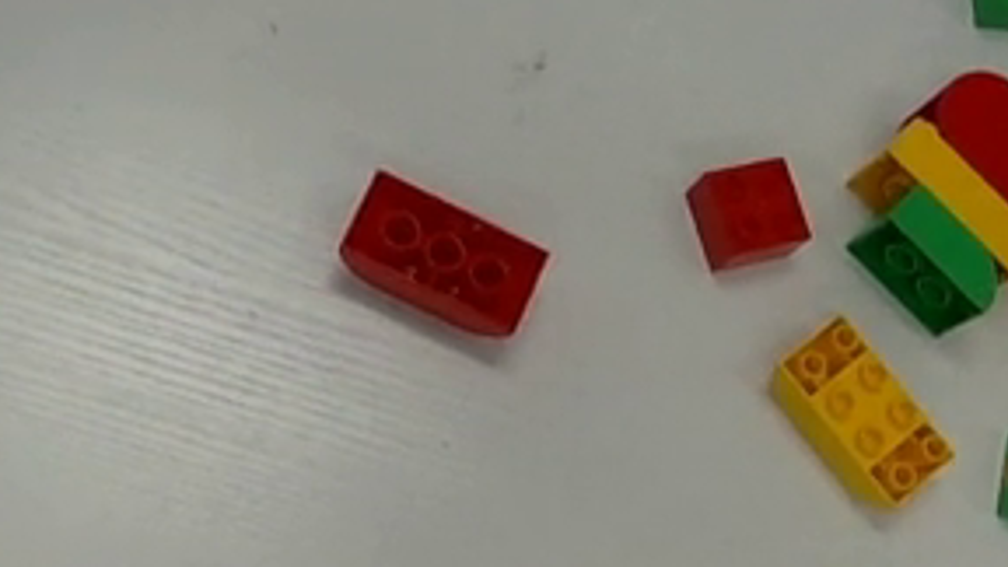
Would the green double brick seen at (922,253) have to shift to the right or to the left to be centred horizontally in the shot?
left
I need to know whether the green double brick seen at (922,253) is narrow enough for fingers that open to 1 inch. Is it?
no
